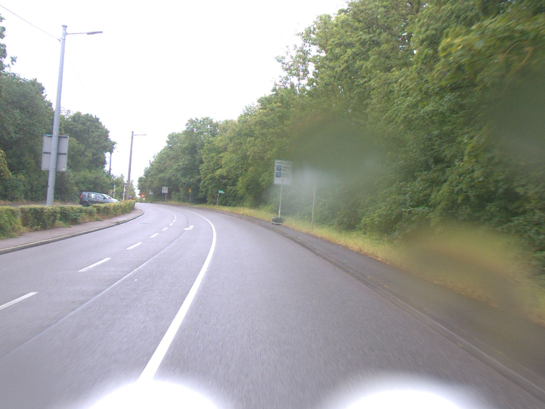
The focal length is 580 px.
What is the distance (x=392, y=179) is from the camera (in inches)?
862

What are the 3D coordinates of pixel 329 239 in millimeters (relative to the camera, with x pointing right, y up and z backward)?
(2354, -1370, -23860)

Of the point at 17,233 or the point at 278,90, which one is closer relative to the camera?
the point at 17,233

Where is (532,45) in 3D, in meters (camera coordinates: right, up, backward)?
(4.15, 2.41, -9.26)

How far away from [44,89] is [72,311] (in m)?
75.6

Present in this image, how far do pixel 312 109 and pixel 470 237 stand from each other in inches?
753

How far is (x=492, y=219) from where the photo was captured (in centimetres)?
1636

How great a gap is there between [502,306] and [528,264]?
16.9 ft

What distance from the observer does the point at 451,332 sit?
271 inches

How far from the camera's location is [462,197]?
53.7ft

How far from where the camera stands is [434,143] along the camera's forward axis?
20.7 metres

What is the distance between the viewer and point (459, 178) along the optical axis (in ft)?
52.5

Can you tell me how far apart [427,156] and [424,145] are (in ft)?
1.65

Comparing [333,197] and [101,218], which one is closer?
[333,197]

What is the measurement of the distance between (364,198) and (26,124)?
5265cm

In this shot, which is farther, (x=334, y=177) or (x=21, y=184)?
(x=21, y=184)

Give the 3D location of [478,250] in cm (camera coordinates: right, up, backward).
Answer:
(591, -126, -1663)

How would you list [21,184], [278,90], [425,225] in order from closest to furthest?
1. [425,225]
2. [278,90]
3. [21,184]

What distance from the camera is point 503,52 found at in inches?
374

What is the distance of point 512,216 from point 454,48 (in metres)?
7.67

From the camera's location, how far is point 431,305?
330 inches

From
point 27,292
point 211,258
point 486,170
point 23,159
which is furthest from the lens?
point 23,159

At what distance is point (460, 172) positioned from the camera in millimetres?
16822
